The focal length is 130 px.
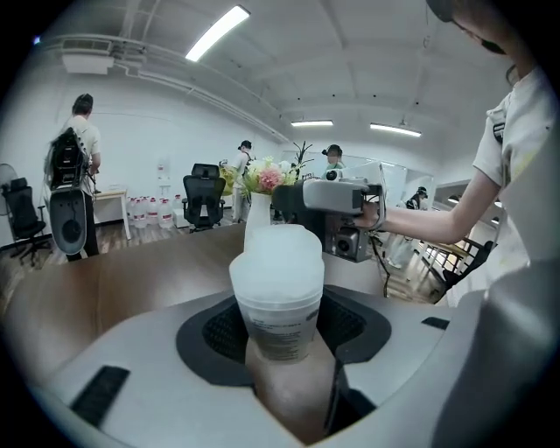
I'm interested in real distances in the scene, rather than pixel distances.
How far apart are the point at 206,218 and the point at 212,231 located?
117.5cm

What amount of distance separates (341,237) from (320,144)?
500.0 cm

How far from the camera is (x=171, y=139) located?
1.98 metres

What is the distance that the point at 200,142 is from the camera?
8.345ft

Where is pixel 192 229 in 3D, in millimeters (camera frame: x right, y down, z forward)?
(-1432, 123, 1885)

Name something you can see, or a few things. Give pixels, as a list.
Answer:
- container [278, 302]

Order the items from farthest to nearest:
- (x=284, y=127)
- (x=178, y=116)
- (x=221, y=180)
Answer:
(x=284, y=127)
(x=178, y=116)
(x=221, y=180)

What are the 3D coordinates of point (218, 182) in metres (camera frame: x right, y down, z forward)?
(-0.766, -0.482, 1.482)

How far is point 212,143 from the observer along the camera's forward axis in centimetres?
280.0

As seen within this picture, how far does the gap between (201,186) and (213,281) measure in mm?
1442

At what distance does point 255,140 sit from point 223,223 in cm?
303.3

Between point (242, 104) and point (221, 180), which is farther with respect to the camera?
point (242, 104)

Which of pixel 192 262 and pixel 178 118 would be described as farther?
pixel 178 118

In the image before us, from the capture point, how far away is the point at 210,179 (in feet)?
4.64

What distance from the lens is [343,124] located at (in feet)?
11.75

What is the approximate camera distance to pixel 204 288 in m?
0.29

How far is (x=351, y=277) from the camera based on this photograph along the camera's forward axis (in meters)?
0.43

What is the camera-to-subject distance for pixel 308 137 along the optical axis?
4297mm
